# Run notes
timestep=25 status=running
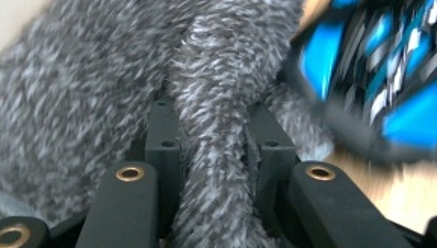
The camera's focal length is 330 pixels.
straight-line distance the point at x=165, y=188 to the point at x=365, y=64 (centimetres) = 9.1
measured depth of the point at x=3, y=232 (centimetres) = 5.6
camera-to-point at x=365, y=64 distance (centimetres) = 12.9
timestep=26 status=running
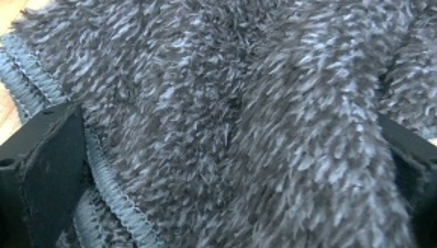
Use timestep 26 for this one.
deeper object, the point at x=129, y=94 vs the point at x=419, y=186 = point at x=129, y=94
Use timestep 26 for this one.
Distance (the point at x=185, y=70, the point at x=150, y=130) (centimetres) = 2.0
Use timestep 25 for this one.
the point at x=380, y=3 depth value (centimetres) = 13.6
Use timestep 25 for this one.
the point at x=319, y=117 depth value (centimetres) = 10.7
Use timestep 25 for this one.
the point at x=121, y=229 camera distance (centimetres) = 5.7
